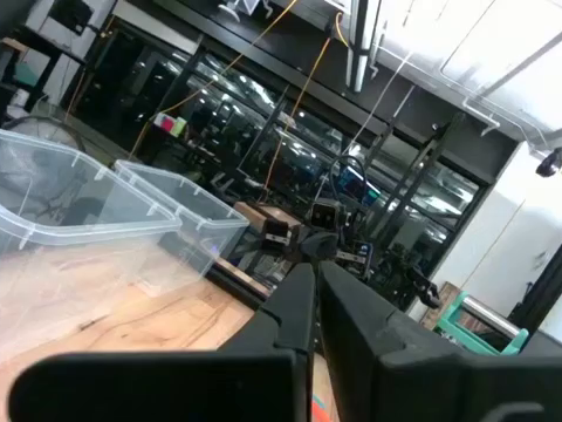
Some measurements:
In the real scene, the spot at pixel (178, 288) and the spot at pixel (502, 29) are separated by 3.6 m, point to point.
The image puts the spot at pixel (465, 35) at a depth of 3.5 m.
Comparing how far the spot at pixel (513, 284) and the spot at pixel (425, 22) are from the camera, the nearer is the spot at pixel (425, 22).
